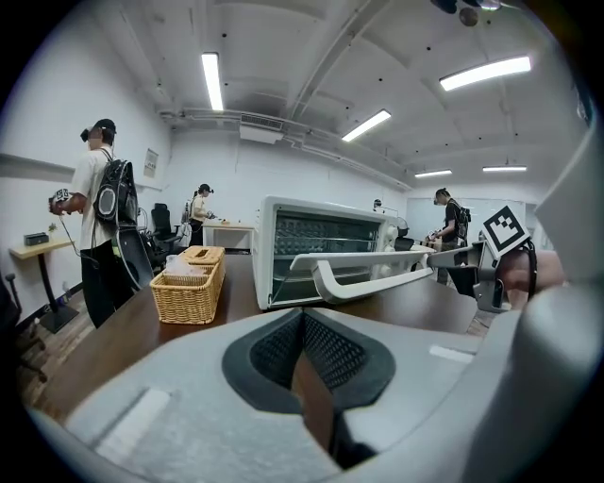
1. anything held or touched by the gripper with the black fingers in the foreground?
No, nothing is visible between its fingers.
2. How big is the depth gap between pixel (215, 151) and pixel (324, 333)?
About 2.80 m further away.
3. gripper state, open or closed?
Closed, tips together
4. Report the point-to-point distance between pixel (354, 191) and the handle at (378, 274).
It comes to 4.56 m.
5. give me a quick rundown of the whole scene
Fisheye view of a white-walled room with strip lights, looking over a dark brown tabletop. A white toaster oven with its door partly open sits on the table next to a wicker basket, and a second gripper device with a black-and-white square marker is on the right. Several people stand at other tables in the background, at least one wearing a backpack.
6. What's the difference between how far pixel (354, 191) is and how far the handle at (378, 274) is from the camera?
3.97 m more distance.
